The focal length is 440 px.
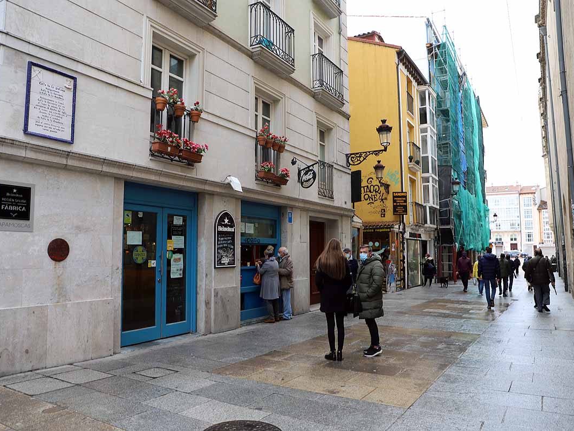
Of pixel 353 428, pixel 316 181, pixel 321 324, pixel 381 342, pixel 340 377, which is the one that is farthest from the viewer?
pixel 316 181

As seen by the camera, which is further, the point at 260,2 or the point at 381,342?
the point at 260,2

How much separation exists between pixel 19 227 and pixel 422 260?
2339 centimetres

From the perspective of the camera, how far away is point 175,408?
4614mm

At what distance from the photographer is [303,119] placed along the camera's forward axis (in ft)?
41.5

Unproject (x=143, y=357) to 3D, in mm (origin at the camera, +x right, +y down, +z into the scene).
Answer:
(-2221, 2195, 6838)

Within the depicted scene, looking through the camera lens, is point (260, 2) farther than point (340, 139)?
No

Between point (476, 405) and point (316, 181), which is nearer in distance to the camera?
point (476, 405)

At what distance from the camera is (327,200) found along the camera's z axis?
13519 mm

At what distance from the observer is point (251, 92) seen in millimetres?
10576

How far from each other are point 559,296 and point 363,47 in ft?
51.4

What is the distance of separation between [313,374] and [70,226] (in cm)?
410

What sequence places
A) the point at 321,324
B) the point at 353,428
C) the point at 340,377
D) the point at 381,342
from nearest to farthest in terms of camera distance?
the point at 353,428
the point at 340,377
the point at 381,342
the point at 321,324

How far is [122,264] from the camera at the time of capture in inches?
289

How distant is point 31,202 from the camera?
5.99 metres

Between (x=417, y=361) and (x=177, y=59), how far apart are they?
7196 millimetres

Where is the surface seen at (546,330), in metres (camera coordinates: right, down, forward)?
(5.61, 2.48, 9.55)

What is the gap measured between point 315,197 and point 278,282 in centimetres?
341

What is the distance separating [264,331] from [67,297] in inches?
163

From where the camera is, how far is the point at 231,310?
9.40 metres

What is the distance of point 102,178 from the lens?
6.95 meters

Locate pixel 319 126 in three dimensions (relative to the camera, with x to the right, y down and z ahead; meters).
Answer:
(1.02, -2.80, 13.85)

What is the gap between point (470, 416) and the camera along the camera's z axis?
4388mm
